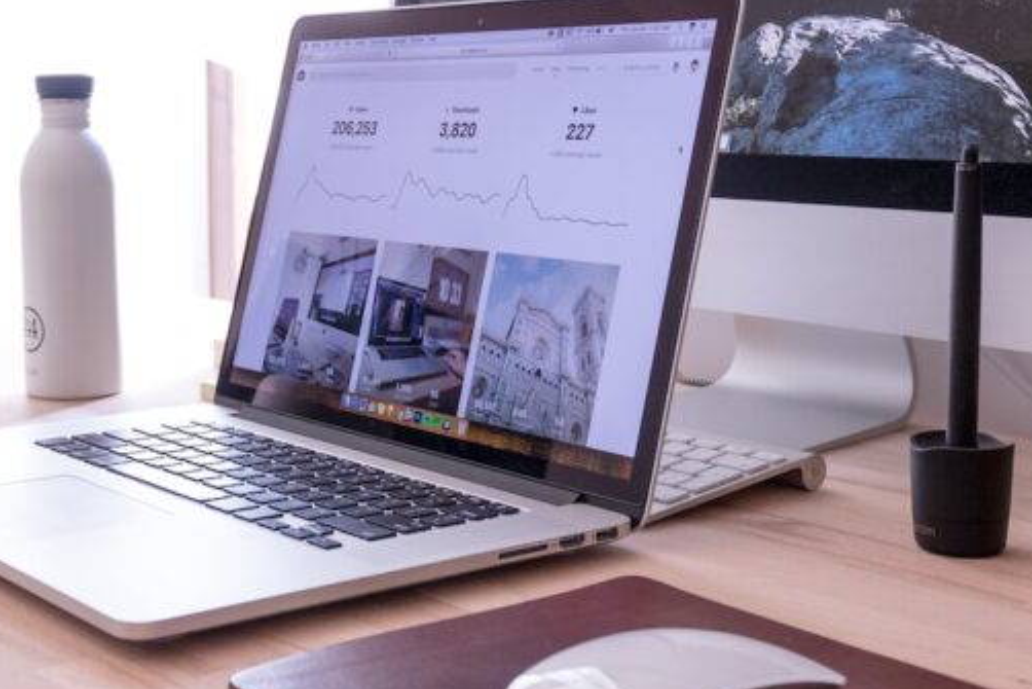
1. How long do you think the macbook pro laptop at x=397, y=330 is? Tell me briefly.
I'd put the macbook pro laptop at x=397, y=330 at 38.3 centimetres.
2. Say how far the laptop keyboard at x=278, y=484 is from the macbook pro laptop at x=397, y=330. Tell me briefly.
Just about 11.1 centimetres.
